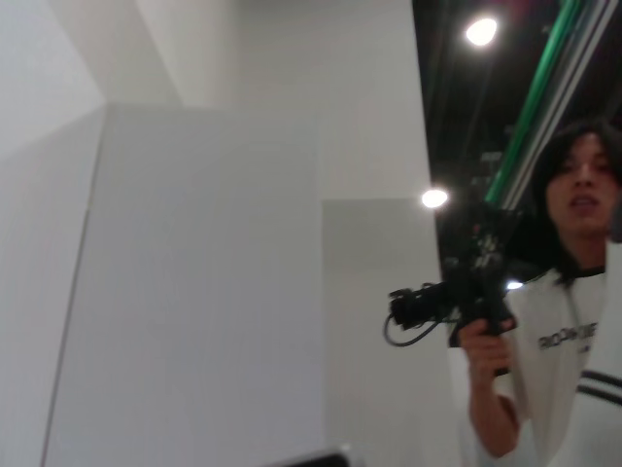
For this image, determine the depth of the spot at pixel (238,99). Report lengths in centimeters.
226.8 cm

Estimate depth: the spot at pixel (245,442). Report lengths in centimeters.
82.1 cm

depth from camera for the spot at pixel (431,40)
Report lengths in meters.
3.831 m

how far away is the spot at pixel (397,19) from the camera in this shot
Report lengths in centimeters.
243.2 cm

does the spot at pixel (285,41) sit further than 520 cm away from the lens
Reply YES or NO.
NO

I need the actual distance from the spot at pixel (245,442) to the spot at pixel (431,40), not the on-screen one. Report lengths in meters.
3.500 m

